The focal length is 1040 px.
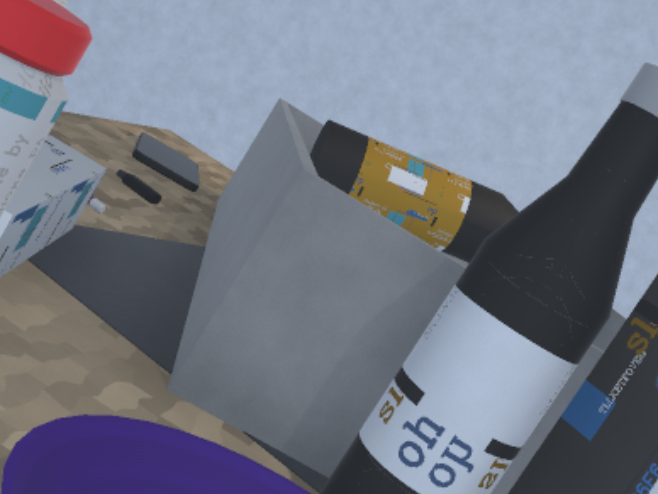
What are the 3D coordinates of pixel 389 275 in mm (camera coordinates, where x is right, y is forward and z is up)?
(28, 474, -13)

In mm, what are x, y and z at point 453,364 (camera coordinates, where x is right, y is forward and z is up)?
(49, 407, -46)

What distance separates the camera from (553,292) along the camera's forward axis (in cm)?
39.7

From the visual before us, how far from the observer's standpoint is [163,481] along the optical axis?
0.35 m

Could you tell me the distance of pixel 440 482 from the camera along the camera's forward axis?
408 mm

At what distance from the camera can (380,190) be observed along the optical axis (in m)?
0.97

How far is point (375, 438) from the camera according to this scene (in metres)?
0.42

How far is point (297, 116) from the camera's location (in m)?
1.05

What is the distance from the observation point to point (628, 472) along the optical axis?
40.5 centimetres

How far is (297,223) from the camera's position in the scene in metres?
0.47

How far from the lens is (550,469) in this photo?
430mm
